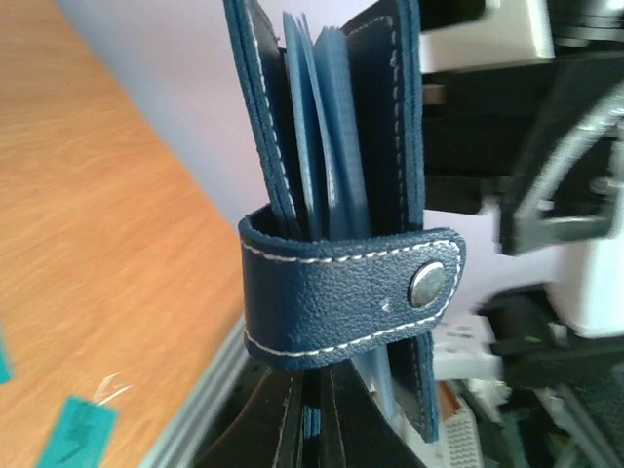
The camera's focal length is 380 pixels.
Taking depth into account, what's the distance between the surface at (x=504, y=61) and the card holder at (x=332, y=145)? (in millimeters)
144
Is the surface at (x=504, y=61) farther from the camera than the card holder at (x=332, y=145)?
Yes.
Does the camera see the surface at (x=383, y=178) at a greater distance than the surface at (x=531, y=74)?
No.
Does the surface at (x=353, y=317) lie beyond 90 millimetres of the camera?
No.
